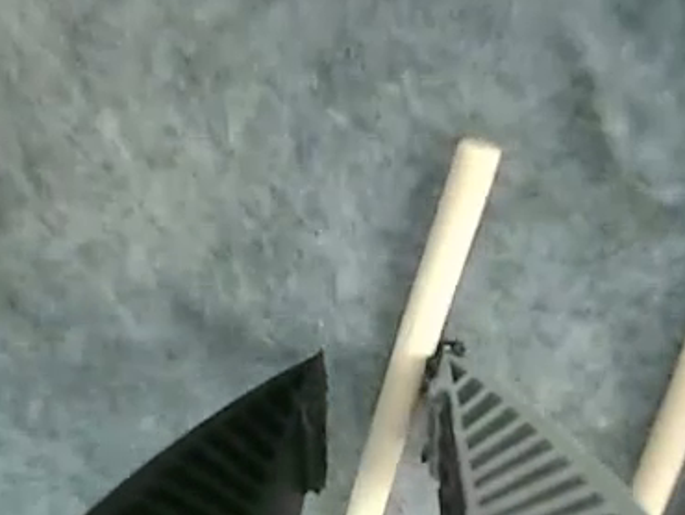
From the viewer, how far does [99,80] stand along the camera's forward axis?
111 mm

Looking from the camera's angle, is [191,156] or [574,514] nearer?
[574,514]

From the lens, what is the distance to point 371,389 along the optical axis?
12.4 centimetres

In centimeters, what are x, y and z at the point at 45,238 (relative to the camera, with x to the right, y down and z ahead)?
(-4.2, -0.3, 12.1)

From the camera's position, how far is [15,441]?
0.135 m

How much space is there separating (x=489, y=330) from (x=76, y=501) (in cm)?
7.3

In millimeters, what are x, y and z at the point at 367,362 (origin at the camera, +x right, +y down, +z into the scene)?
(4, 15, 122)

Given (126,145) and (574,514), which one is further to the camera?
(126,145)

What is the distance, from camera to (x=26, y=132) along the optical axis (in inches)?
4.52

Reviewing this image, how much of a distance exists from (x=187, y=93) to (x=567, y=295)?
58 millimetres

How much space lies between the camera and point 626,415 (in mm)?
122

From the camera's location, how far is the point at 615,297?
0.375 feet

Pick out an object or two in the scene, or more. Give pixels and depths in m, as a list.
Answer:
- grey carpet [143, 89]: 0.111 m

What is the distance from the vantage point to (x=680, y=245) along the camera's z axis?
0.111 m

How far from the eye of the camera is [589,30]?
0.333 feet

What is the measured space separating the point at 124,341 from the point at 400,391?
4.2 centimetres
